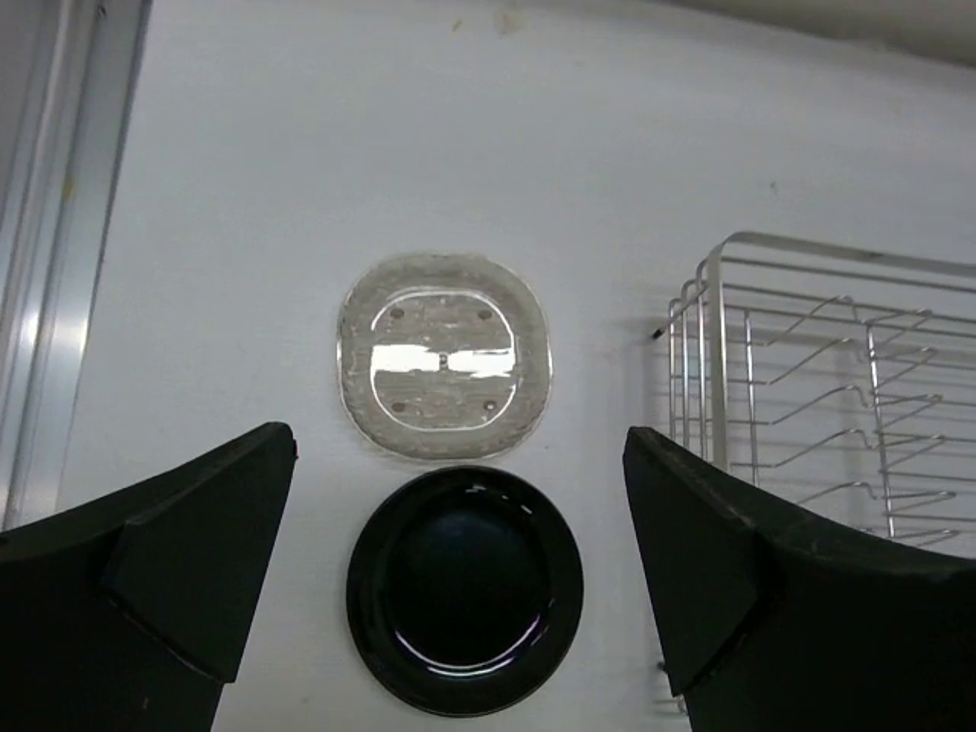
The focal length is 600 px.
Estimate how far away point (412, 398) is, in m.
0.408
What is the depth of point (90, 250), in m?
0.404
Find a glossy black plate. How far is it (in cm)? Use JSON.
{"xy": [465, 580], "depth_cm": 38.1}
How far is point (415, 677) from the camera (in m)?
0.359
